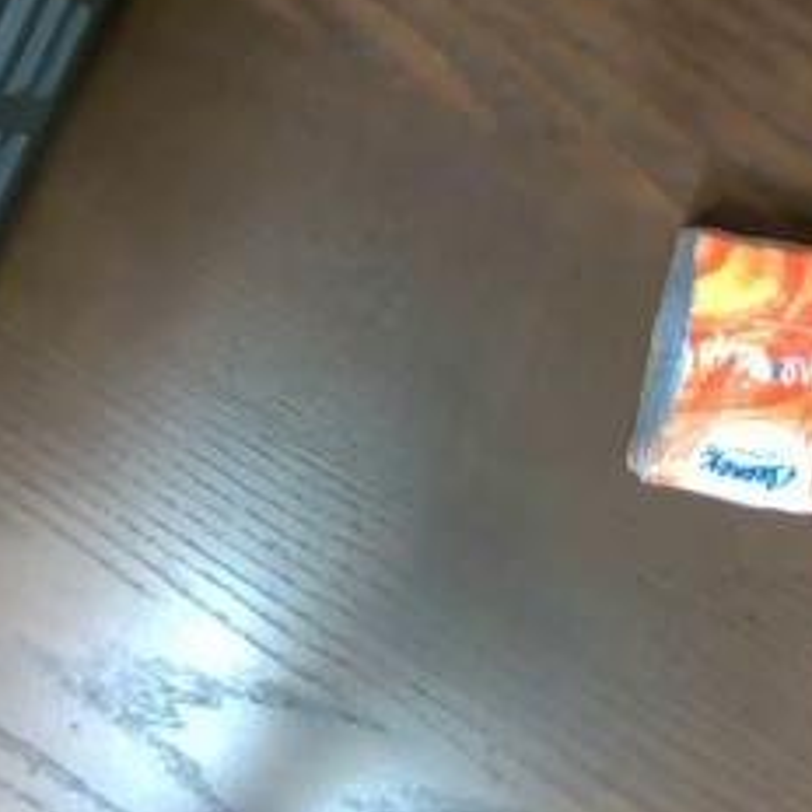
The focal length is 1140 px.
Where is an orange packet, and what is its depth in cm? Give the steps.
Position in the image: (768, 302)
Opposite edges: (724, 500), (779, 243)
Span in the image = sqrt((779 - 724)^2 + (500 - 243)^2) = 263 px
Physical span: about 7.4 cm
Distance from the camera = focal length * physical span / span in the image = 1140 * 7.4 / 263 = 32.1 cm
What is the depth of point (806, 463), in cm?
32.1
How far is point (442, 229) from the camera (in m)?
0.344
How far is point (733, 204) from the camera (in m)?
0.336
